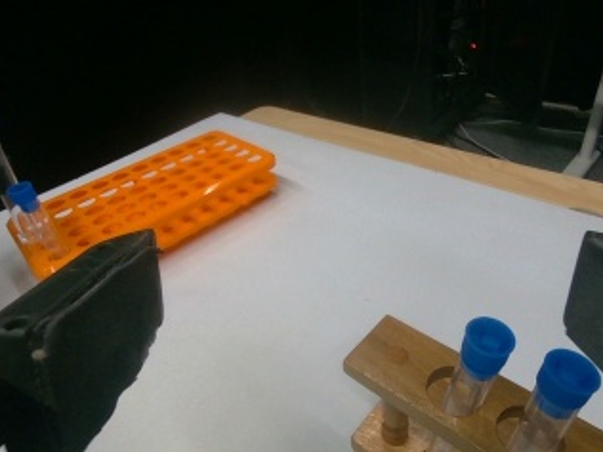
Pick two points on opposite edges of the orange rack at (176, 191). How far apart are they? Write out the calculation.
Actual size ≈ 23.8 cm
Edges: (26, 258), (271, 156)
Apparent size = √((271 - 26)² + (258 - 156)²) = 265 px
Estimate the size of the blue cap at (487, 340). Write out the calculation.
Actual size ≈ 2.0 cm
Edges: (471, 370), (499, 320)
Apparent size = √((499 - 471)² + (370 - 320)²) = 57 px
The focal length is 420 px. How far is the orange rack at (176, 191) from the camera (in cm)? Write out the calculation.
Depth = focal length × actual size / apparent size = 420 × 23.8 / 265 = 37.7 cm
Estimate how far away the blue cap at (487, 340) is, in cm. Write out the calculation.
Depth = focal length × actual size / apparent size = 420 × 2.0 / 57 = 14.7 cm
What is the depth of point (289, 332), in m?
0.310
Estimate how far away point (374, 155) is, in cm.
56.0
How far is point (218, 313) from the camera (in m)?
0.333
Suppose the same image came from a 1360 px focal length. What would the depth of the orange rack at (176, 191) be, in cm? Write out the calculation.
Depth = focal length × actual size / apparent size = 1360 × 23.8 / 265 = 122.1 cm
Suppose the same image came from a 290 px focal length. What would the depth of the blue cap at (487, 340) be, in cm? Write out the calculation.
Depth = focal length × actual size / apparent size = 290 × 2.0 / 57 = 10.2 cm
